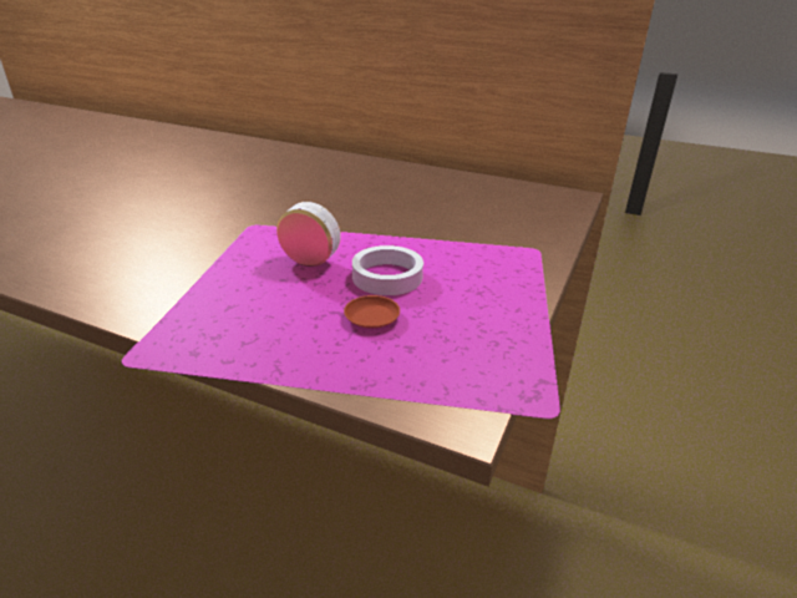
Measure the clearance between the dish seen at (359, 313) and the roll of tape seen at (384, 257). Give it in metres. 0.019
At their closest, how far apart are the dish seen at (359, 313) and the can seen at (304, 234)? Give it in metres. 0.096
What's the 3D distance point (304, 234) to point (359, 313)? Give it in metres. 0.150
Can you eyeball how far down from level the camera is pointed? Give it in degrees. 32
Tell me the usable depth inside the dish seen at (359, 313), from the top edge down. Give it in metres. 0.008
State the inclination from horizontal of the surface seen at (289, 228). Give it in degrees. 90
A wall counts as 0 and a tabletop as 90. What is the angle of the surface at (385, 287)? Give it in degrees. 0
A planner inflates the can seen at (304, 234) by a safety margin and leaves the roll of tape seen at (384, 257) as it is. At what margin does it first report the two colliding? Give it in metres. 0.030
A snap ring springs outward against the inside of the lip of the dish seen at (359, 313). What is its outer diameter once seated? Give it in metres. 0.064
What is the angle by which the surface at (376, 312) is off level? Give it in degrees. 1
